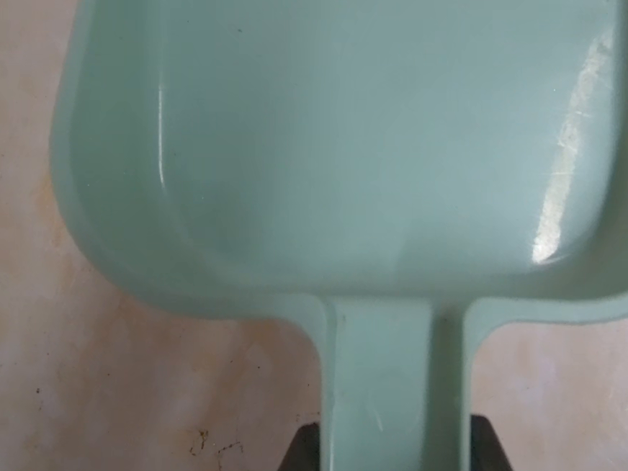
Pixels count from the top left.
Q: Work out how far the spot at (142,383) is from the spot at (450,159).
1. 15.5 centimeters
2. 8.8 centimeters
A: 1
Q: Work out how far the spot at (596,243) is from the spot at (394,143).
1. 5.5 centimeters
2. 11.2 centimeters
A: 1
Q: Work out how far the spot at (365,189) is from the spot at (168,66).
1. 23.6 centimeters
2. 11.9 centimeters
3. 6.0 centimeters
A: 3
Q: What's the distance to the spot at (432,57) from the camera position?
1. 54.5 centimeters
2. 12.1 centimeters
3. 5.7 centimeters
4. 25.6 centimeters
A: 2
Q: what depth is the spot at (394,143) at
1. 12.2 centimeters
2. 6.4 centimeters
3. 23.2 centimeters
4. 44.1 centimeters
A: 1
